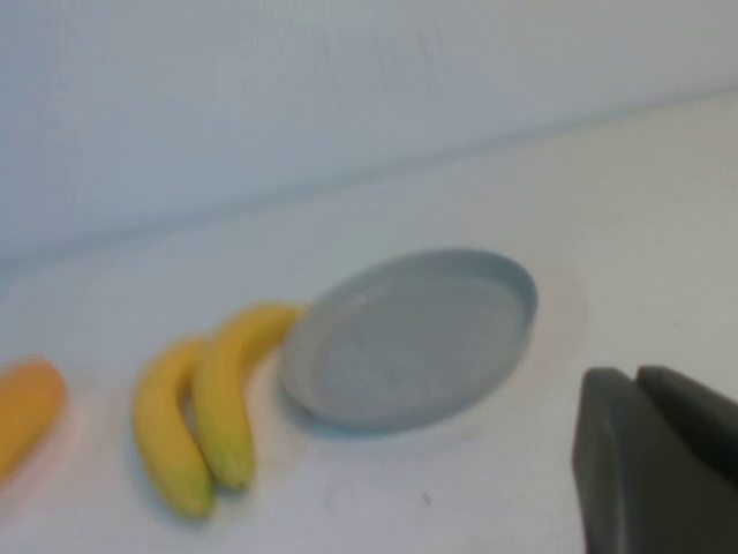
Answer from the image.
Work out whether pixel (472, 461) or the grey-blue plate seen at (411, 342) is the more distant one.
The grey-blue plate seen at (411, 342).

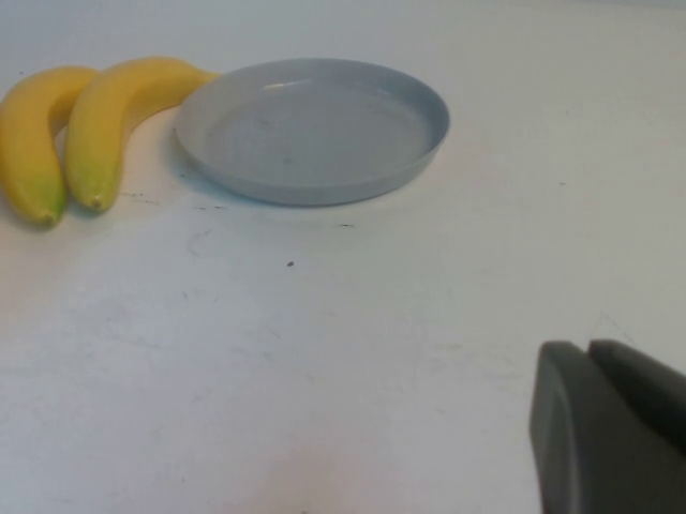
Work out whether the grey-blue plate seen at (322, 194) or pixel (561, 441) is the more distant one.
The grey-blue plate seen at (322, 194).

